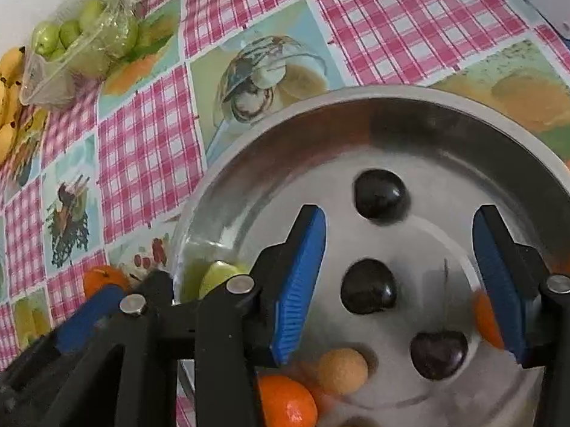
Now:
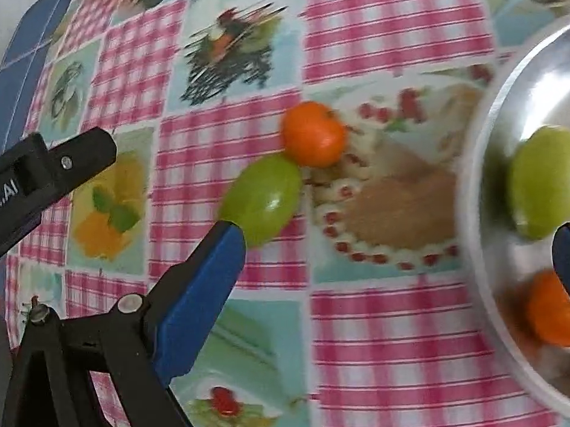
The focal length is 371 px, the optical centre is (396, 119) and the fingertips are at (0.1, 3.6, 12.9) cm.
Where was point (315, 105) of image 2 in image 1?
[96, 269]
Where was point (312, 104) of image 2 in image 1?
[98, 268]
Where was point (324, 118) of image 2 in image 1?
[102, 279]
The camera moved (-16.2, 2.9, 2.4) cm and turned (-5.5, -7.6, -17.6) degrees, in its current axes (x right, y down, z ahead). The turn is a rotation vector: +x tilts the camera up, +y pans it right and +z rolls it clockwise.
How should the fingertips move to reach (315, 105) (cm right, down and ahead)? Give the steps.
In image 1: (96, 269)
Lens distortion: too large to triangulate
Depth ≈ 19.0 cm
Right of the camera = (x - centre x) * depth / focal length = (315 - 396) * 19.0 / 371 = -4.1 cm
Down from the camera = (y - centre y) * depth / focal length = (105 - 119) * 19.0 / 371 = -0.7 cm
Offset = (right, down, depth) - fingertips = (-4.1, -0.7, 19.0) - (0.1, 3.6, 12.9) = (-4.2, -4.3, 6.1) cm
Between the fingers? no
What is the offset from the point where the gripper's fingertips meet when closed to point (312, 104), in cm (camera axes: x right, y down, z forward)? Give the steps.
In image 1: (98, 268)
Lens distortion: too large to triangulate
Depth ≈ 18.9 cm
Right of the camera = (x - centre x) * depth / focal length = (312 - 396) * 18.9 / 371 = -4.3 cm
Down from the camera = (y - centre y) * depth / focal length = (104 - 119) * 18.9 / 371 = -0.8 cm
Offset = (right, down, depth) - fingertips = (-4.3, -0.8, 18.9) - (0.1, 3.6, 12.9) = (-4.4, -4.4, 6.0) cm
Between the fingers? no
